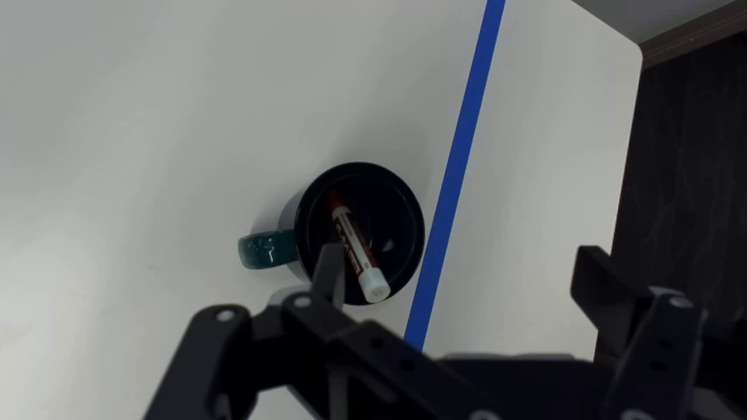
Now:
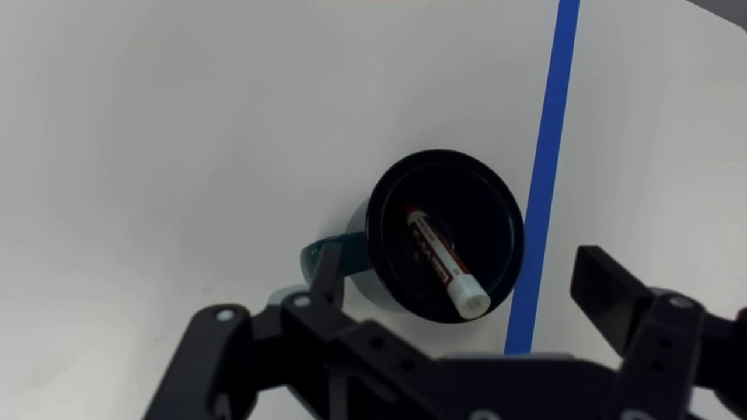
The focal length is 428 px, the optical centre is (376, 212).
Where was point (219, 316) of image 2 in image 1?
on the gripper
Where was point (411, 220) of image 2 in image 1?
[335, 215]
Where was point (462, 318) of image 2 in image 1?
[367, 302]
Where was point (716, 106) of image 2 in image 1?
[604, 118]
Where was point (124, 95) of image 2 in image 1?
[71, 85]
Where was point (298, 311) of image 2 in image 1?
on the gripper
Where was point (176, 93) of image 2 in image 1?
[123, 85]
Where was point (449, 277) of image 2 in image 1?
[361, 269]
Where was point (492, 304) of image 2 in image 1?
[391, 292]
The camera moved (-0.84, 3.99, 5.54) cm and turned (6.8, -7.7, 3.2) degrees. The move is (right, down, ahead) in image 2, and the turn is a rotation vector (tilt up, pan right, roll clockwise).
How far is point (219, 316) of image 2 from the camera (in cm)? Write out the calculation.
In image 1: it moves with the camera, so can't triangulate
Depth ≈ 10.5 cm
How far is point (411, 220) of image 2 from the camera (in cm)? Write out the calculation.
In image 1: (335, 215)
Lens distortion: small
With the camera's turn undone = (335, 215) rotated by (-6.8, 7.7, -3.2) degrees = (394, 267)
Parallax in y = 267 - 220 = 47 px
Pixels from centre = 267 - 212 = 55 px
Depth = (focal length × move down - pixels from centre × move ahead) / parallax = (428 × 3.99 - 55 × 5.54) / 47 = (1707.72 - 304.7) / 47 = 1403.02 / 47 = 29.9 cm
